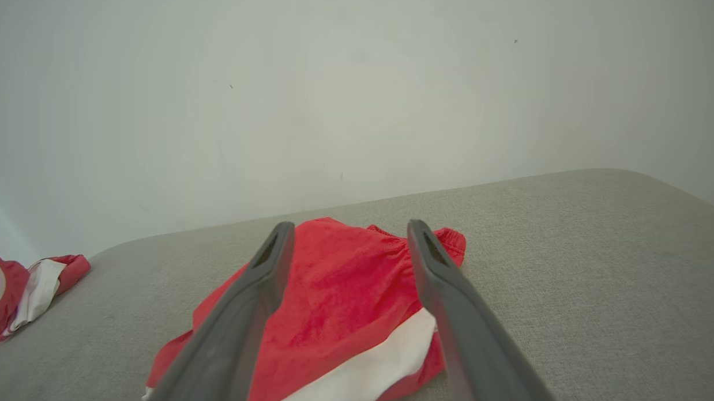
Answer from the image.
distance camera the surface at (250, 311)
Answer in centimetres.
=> 7.3 cm
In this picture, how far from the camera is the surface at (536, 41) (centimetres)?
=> 52.4 cm
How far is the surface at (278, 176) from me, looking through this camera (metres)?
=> 0.695 m
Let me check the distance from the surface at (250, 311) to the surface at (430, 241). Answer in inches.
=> 2.4 in
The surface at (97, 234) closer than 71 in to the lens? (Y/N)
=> Y
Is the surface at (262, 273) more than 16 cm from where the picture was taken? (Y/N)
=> N
